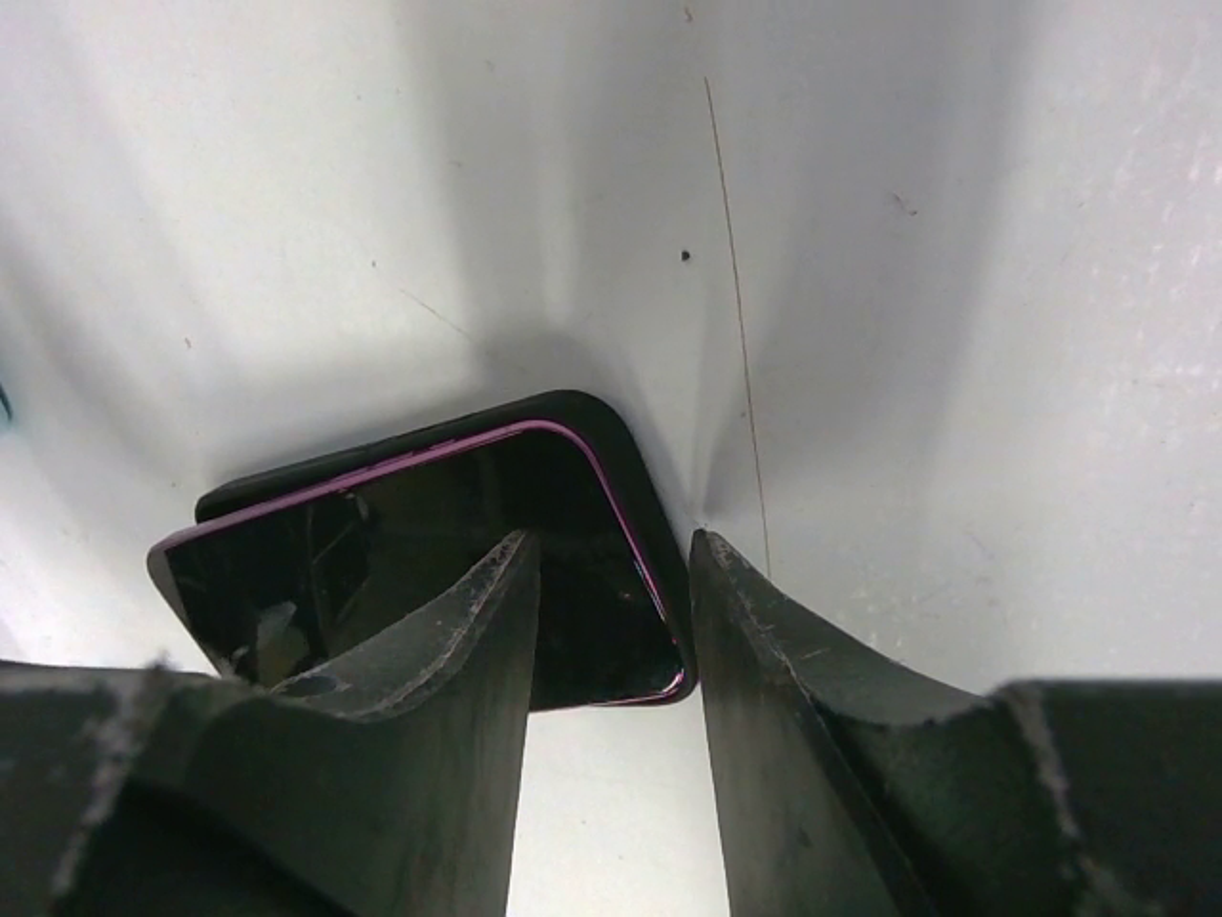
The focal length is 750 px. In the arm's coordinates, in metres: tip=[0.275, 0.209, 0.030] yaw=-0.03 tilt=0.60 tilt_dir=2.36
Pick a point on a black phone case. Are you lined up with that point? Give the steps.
Black phone case: at (587, 415)
Going straight down, the gripper lands at: (626, 534)
Offset right in the picture ~ -0.010 m
Offset up in the picture ~ 0.024 m
Picture right, in the arm's axes = (cos(yaw), sin(yaw)) = (cos(-0.03), sin(-0.03)) = (1.000, -0.030)
Picture up, in the arm's axes = (-sin(yaw), cos(yaw)) = (0.030, 1.000)
Move = offset right * picture right + offset up * picture up = -0.010 * (1.000, -0.030) + 0.024 * (0.030, 1.000) = (-0.009, 0.024) m
New position = tip + move = (0.275, 0.209) + (-0.009, 0.024) = (0.266, 0.233) m
Distance to move = sqrt((-0.009)**2 + 0.024**2) = 0.026 m
Lined up (within 0.02 m)? 0.026 >= 0.02, so no
